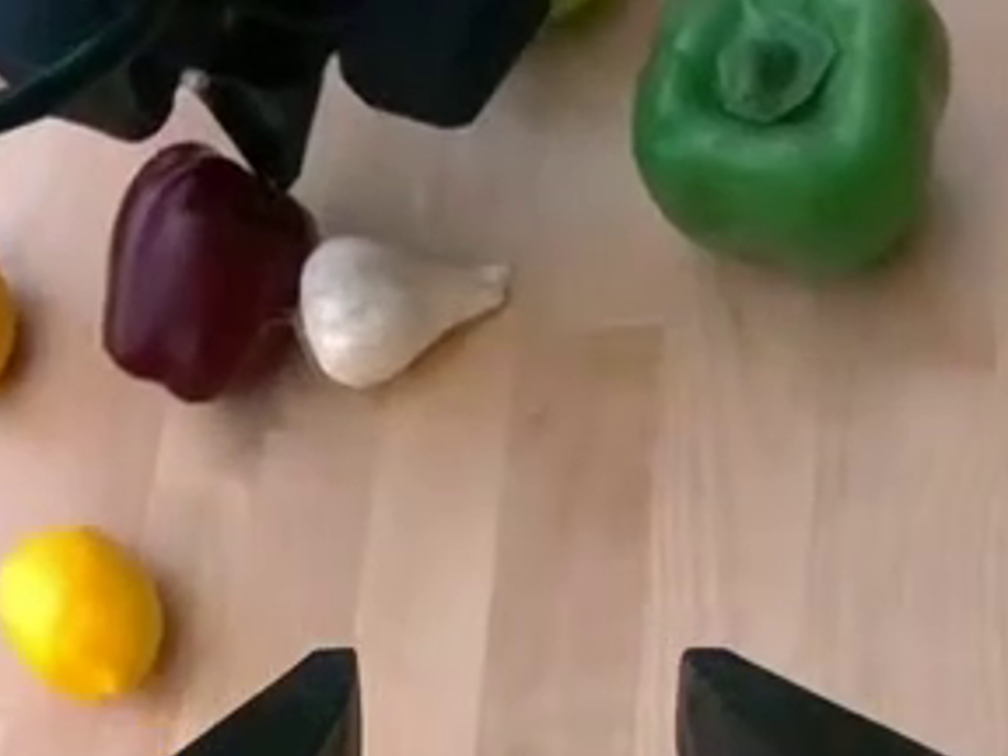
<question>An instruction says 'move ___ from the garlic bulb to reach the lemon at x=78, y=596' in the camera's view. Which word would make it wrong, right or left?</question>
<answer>Right.</answer>
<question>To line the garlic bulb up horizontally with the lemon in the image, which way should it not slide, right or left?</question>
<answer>Right.</answer>
